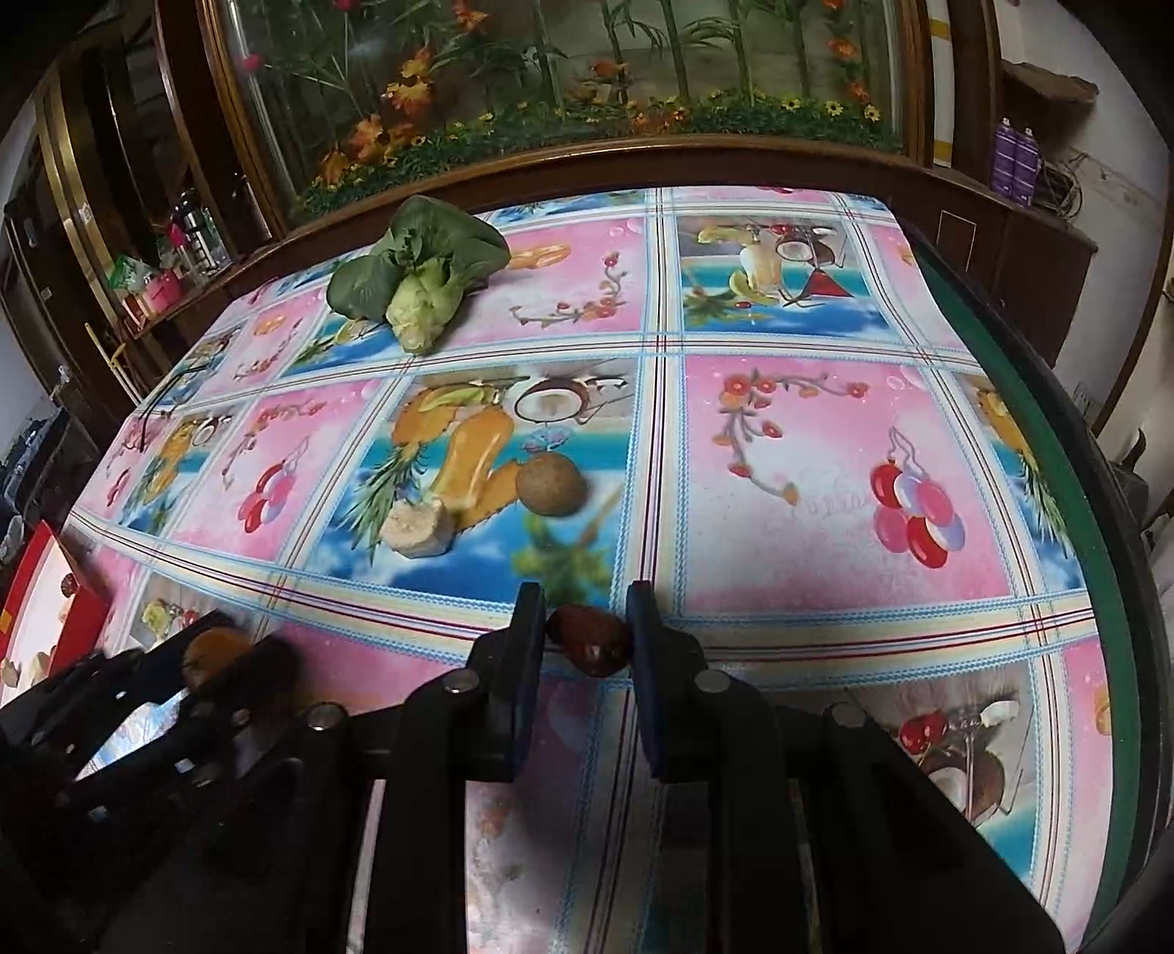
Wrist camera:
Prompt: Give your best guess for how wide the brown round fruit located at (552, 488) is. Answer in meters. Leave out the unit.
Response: 0.023

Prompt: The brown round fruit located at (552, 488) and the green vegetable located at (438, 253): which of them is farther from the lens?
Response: green vegetable

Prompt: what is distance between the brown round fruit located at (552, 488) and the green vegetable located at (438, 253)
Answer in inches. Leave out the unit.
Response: 7.5

